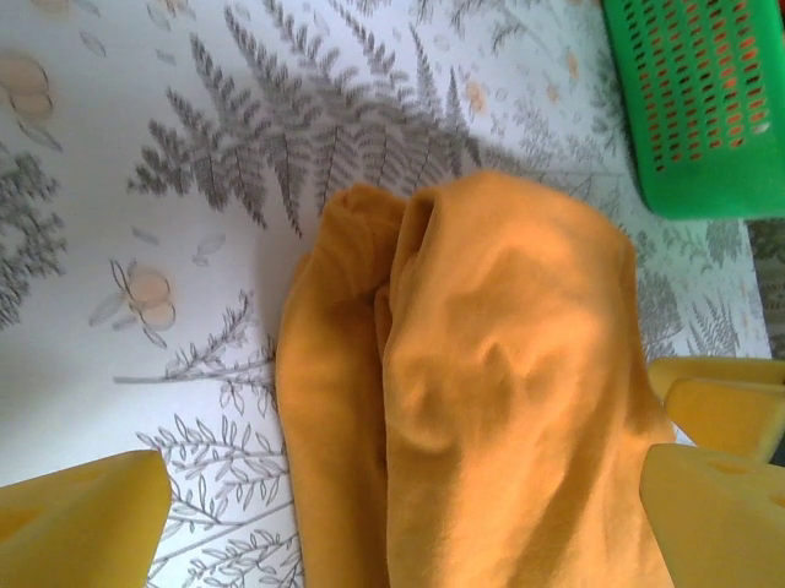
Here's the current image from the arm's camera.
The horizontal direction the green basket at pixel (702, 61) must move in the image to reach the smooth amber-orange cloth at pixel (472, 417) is left.
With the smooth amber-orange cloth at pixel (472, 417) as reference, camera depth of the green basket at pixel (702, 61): farther.
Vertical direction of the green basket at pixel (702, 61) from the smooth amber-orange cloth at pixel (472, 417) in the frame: up
